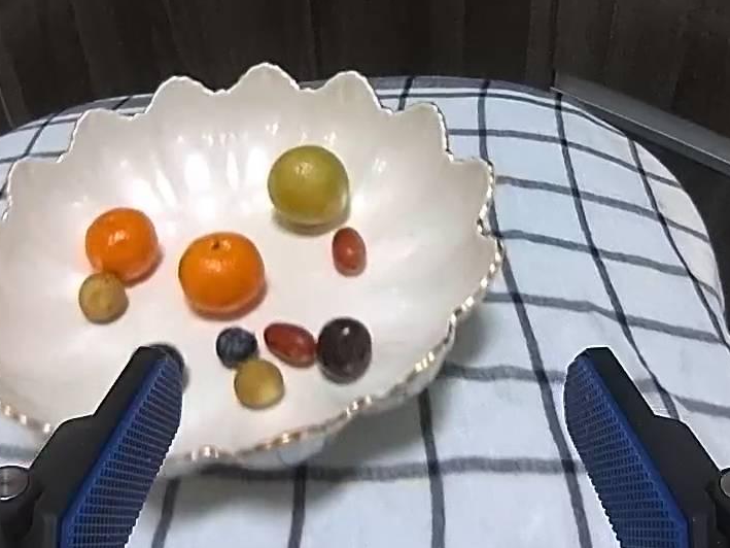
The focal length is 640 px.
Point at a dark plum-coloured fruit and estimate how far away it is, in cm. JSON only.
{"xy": [344, 347], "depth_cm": 28.7}
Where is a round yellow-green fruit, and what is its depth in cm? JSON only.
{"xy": [308, 182], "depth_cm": 36.2}
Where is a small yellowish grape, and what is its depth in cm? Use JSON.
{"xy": [258, 383], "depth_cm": 27.7}
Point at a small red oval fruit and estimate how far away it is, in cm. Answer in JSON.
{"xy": [349, 249], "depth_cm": 34.9}
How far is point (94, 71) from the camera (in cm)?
67.8
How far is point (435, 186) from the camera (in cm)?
35.5
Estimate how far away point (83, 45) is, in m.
0.653
